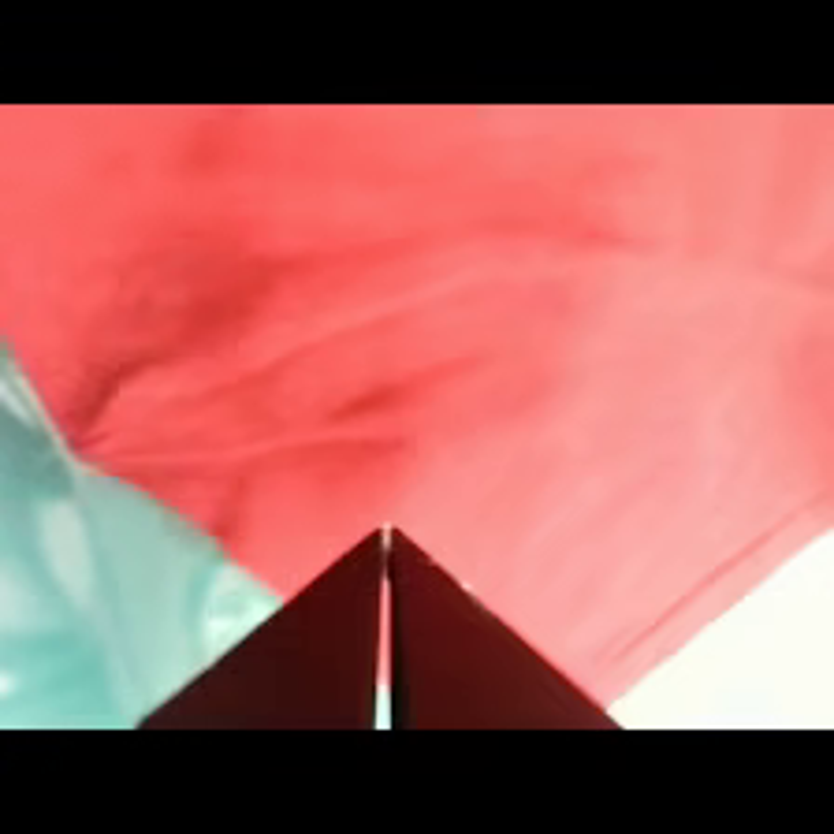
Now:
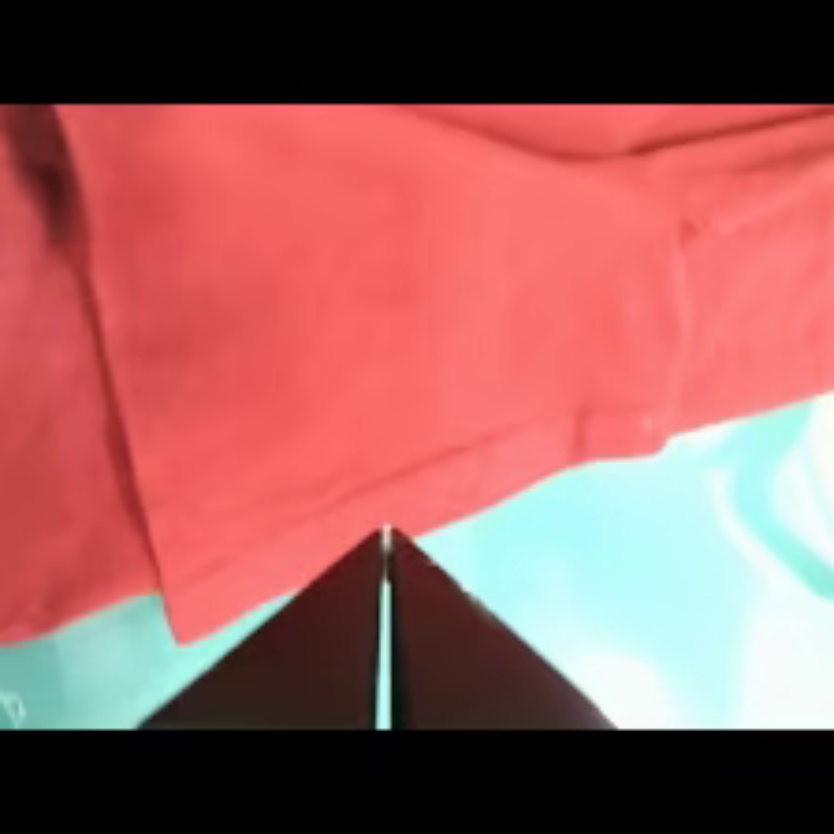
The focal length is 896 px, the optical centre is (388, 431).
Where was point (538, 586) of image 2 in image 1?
out of view
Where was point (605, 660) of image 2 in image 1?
out of view
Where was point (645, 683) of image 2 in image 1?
out of view
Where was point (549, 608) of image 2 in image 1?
out of view
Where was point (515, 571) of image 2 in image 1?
out of view
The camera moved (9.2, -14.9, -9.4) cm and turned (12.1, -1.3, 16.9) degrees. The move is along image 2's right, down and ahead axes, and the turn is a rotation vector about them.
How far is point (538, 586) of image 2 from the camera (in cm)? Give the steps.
In image 1: out of view, so can't triangulate
Depth by eye ≈ 36.6 cm
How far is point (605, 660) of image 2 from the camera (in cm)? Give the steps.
In image 1: out of view, so can't triangulate
Depth by eye ≈ 39.3 cm
